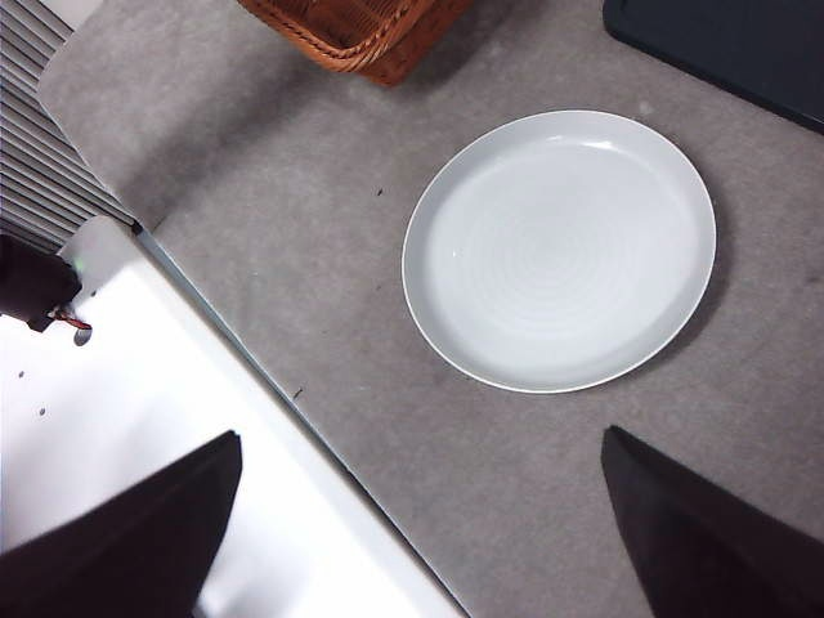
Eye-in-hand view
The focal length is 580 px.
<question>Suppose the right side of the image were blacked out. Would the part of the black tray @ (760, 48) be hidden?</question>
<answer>yes</answer>
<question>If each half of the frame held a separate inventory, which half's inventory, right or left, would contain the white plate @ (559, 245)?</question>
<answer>right</answer>
